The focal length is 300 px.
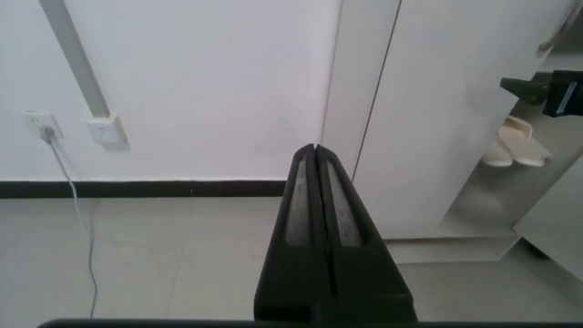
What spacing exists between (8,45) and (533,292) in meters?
1.28

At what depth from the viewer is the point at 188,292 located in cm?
66.6

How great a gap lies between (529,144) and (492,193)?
17.5 cm

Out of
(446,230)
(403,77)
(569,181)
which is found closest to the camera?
(403,77)

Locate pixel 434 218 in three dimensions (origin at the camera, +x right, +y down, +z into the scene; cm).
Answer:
(30.1, 10.8, 61.6)

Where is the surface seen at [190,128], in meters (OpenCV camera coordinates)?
(-0.237, -0.091, 0.692)

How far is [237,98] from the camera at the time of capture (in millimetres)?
653

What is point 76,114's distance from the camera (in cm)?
64.6

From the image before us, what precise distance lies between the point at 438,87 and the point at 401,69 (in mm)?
66

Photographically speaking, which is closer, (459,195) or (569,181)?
(569,181)

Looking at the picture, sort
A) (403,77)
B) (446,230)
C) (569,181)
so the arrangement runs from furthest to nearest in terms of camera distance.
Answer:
1. (446,230)
2. (569,181)
3. (403,77)

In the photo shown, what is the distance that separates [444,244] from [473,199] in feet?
0.46

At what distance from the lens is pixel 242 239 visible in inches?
29.96

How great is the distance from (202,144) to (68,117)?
0.29 m

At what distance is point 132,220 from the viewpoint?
0.77 m

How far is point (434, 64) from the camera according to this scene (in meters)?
0.37

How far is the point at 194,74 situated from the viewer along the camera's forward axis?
60.9 cm

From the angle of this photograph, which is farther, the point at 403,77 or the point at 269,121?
the point at 269,121

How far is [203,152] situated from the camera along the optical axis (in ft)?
2.44

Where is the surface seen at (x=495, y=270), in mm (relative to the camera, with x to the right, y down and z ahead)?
(533, 271, 764)

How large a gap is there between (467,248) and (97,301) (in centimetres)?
92.0

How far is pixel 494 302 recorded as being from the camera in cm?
70.8
